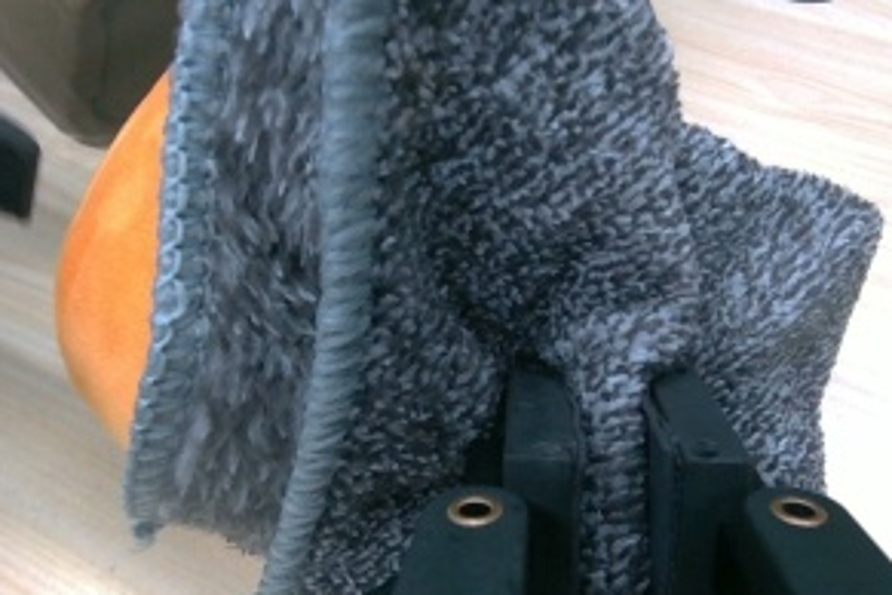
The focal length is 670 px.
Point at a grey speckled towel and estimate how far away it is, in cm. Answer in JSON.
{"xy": [455, 207], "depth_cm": 9.0}
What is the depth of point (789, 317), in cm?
11.5
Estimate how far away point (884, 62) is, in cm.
27.7
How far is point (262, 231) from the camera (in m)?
0.083
